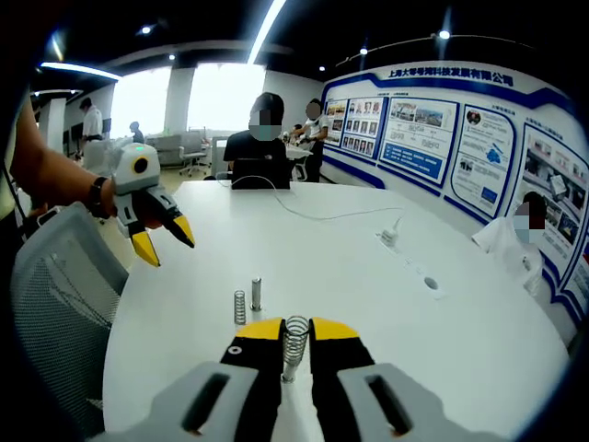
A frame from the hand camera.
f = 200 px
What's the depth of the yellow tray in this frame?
This image doesn't seem to have a yellow tray in it.
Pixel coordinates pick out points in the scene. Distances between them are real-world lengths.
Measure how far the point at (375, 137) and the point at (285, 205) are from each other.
110.3 inches.
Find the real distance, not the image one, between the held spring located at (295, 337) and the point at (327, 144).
179.7 inches.
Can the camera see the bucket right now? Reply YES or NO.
NO.
